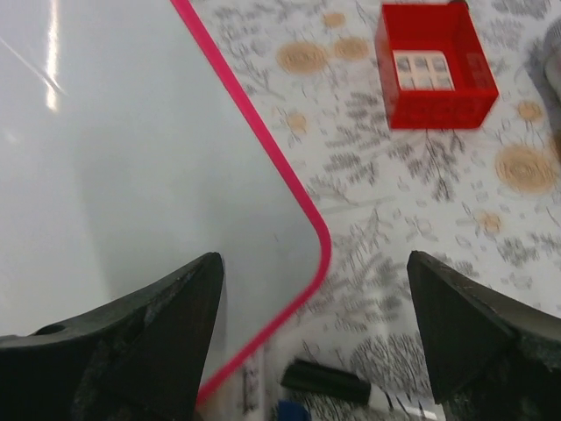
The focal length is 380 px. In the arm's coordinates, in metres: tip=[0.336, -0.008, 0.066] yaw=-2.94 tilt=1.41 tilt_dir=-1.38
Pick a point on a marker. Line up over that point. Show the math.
Marker: at (310, 377)
Going straight down, the gripper lands at: (312, 306)
Error right in the picture ≈ -0.001 m
Error up in the picture ≈ -0.035 m
Picture right, in the arm's axes = (cos(yaw), sin(yaw)) = (cos(-2.94), sin(-2.94)) = (-0.980, -0.200)
Picture up, in the arm's axes = (-sin(yaw), cos(yaw)) = (0.200, -0.980)
Move = error right × picture right + error up × picture up = -0.001 × (-0.980, -0.200) + (-0.035) × (0.200, -0.980) = (-0.006, 0.035) m
Goal = tip + move = (0.336, -0.008) + (-0.006, 0.035) = (0.330, 0.027) m
Length of the move = √((-0.006)² + 0.035²) = 0.036 m
Lined up before the move (within 0.02 m)? 0.036 ≥ 0.02, so no
